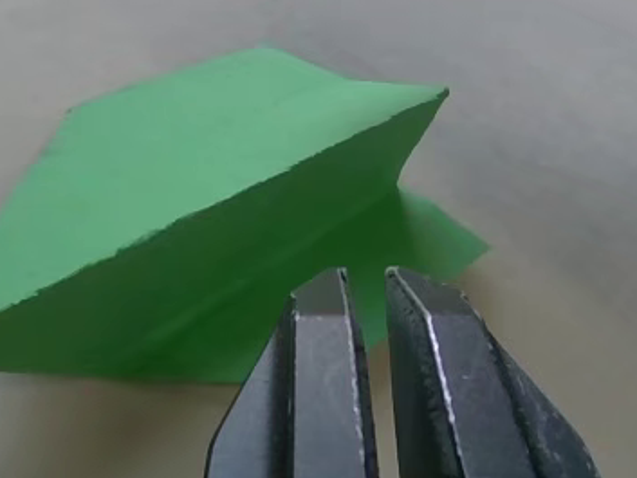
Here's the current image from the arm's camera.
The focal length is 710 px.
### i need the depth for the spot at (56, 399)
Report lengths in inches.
About 5.7 in.

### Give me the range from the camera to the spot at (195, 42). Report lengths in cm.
Somewhere near 22.9 cm.

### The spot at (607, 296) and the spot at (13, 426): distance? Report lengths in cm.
16.9 cm or so.

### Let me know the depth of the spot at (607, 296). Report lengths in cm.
I'd estimate 21.7 cm.

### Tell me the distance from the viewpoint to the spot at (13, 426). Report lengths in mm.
It's 139 mm away.

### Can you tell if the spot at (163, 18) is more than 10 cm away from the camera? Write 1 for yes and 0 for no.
1

